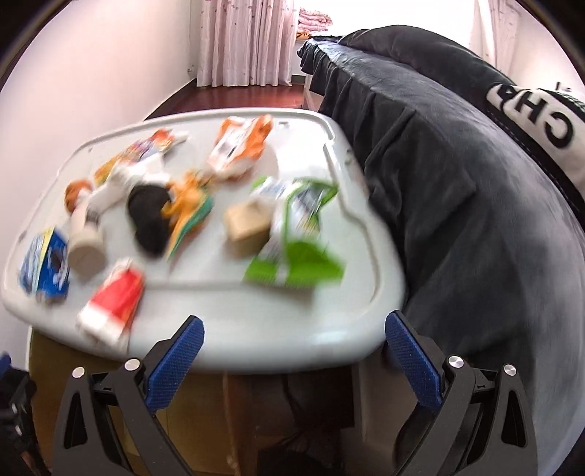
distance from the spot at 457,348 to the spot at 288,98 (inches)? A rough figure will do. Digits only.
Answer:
70
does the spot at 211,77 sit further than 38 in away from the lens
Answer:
yes
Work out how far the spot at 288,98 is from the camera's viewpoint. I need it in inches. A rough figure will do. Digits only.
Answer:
54
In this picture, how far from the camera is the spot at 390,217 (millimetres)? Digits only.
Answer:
237
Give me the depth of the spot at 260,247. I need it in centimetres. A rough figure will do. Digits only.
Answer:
20
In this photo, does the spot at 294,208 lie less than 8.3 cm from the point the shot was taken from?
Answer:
no
